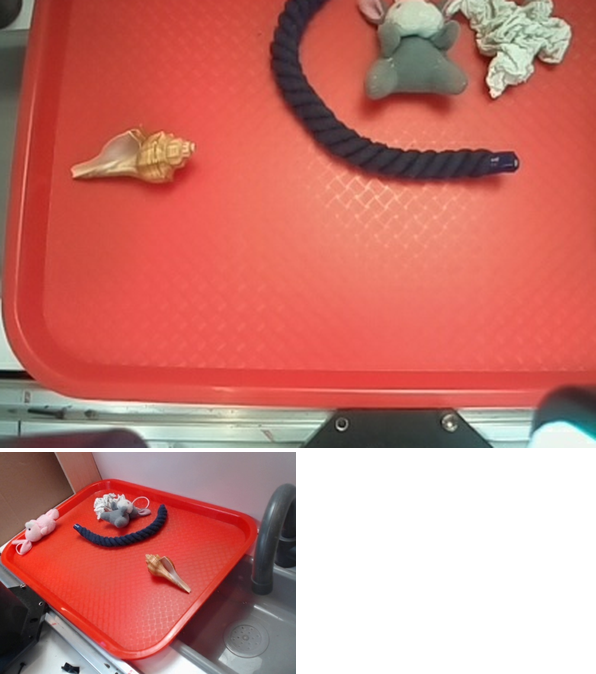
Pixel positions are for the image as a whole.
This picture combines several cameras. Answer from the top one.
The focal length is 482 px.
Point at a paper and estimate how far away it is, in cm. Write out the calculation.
Location: (512, 31)
Edges: (477, 43), (551, 1)
Apparent size = √((551 − 477)² + (43 − 1)²) = 85 px
Real size ≈ 5.4 cm
Distance from the camera = focal length × real size / apparent size = 482 × 5.4 / 85 = 30.6 cm
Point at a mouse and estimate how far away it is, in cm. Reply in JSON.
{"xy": [410, 51], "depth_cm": 27.0}
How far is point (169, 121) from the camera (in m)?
0.288
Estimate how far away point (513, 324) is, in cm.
28.5
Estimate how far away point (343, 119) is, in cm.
29.2
